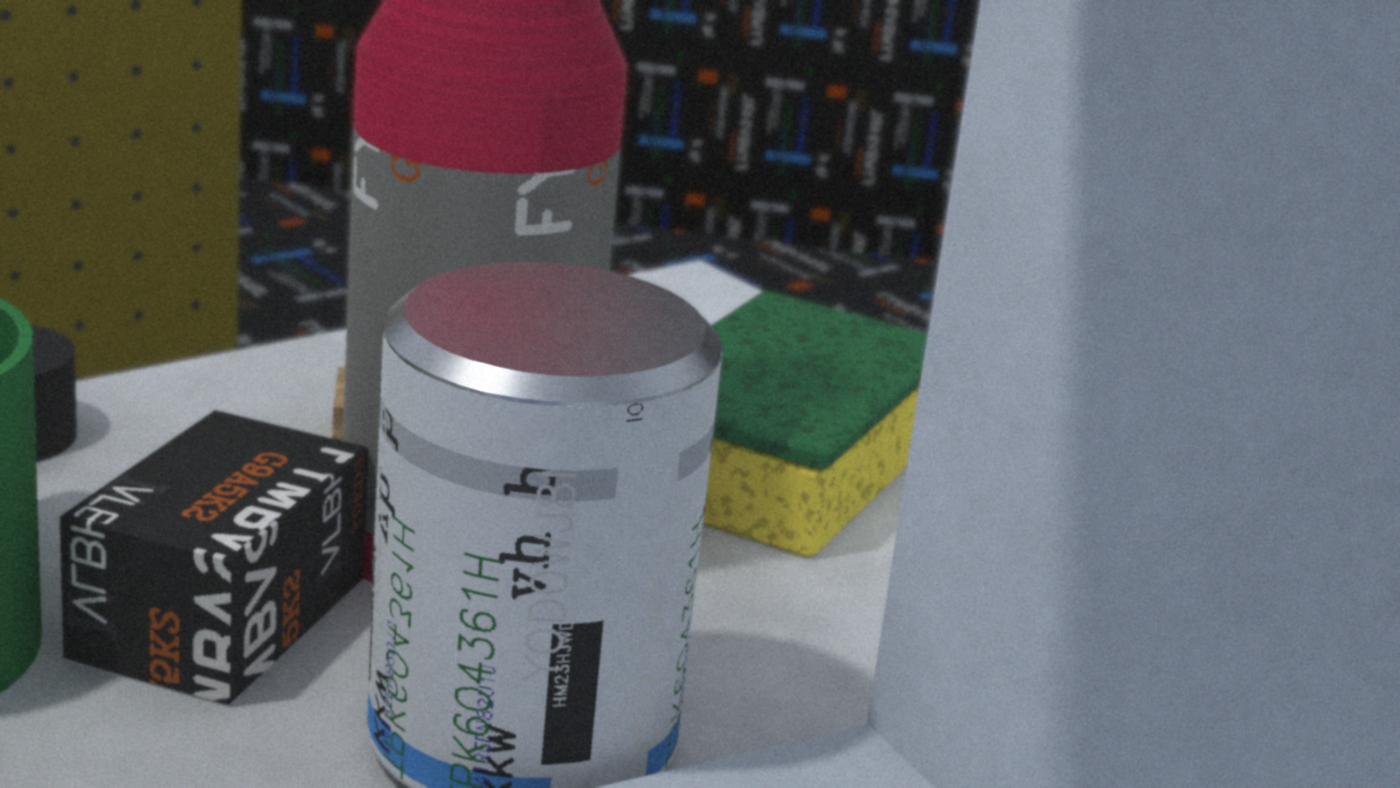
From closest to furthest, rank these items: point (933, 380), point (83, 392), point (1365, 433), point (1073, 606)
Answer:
point (1365, 433), point (1073, 606), point (933, 380), point (83, 392)

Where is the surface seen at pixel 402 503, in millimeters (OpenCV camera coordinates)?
(-64, 23, 438)

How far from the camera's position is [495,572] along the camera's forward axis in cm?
43.0

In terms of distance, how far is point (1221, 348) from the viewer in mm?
366

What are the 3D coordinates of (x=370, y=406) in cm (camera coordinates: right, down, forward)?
(-8.6, 0.3, 53.3)

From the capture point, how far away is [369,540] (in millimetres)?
547

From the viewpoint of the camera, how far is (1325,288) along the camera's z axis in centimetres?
34.3

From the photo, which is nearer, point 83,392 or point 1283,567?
point 1283,567

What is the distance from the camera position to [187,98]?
1.599 metres

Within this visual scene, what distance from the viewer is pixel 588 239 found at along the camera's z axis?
20.45 inches

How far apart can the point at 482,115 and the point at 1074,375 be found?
0.166m

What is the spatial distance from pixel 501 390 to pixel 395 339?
3.2cm

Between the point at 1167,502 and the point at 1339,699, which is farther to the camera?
the point at 1167,502

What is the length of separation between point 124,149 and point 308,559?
1.144m

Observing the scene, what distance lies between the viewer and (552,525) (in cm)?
42.5

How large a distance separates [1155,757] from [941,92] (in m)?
2.653

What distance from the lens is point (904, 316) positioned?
2858 mm
